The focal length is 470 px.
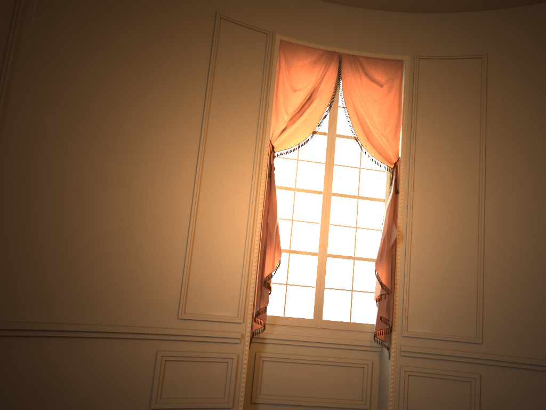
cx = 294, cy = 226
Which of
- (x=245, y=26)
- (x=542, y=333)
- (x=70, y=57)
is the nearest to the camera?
(x=70, y=57)

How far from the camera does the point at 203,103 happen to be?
4.25m

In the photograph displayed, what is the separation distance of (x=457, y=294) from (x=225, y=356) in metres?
2.17

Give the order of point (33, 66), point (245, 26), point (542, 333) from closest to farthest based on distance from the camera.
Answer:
point (33, 66) < point (542, 333) < point (245, 26)

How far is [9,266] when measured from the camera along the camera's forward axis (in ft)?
10.3

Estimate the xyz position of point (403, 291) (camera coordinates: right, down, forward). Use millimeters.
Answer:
(1021, 602, 4426)

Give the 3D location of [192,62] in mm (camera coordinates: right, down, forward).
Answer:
(-913, -1471, 4229)

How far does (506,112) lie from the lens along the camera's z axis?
14.9 feet

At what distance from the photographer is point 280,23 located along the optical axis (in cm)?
469

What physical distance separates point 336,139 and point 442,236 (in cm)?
144

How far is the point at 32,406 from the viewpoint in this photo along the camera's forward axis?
127 inches

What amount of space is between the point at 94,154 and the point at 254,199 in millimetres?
1392

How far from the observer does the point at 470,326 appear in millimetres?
4274

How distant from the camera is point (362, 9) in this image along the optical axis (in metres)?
4.92

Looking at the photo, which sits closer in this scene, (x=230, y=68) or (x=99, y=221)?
(x=99, y=221)

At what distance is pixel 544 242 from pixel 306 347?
2359mm

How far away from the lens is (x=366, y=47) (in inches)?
191

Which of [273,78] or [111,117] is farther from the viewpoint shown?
[273,78]

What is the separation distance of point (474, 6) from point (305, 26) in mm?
1708

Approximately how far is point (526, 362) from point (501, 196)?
1.48m

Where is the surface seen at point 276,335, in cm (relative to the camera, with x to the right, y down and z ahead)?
(-17, 101, 442)

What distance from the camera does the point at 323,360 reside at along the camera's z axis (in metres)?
4.47

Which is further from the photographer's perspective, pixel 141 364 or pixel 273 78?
pixel 273 78
